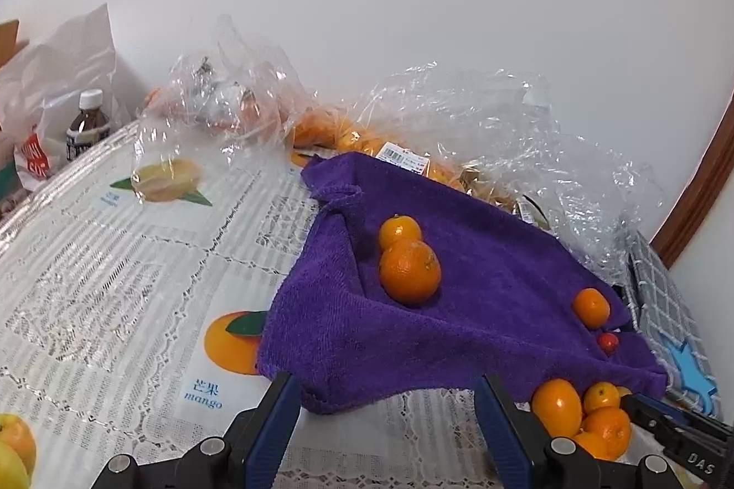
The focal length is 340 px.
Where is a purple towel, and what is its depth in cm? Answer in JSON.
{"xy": [499, 316], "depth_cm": 25.8}
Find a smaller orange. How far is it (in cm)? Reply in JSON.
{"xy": [591, 308], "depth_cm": 29.5}
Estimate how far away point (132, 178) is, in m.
0.186
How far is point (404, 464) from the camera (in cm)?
14.2
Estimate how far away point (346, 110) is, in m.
0.377
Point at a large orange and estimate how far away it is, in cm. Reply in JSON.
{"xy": [409, 270], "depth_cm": 20.5}
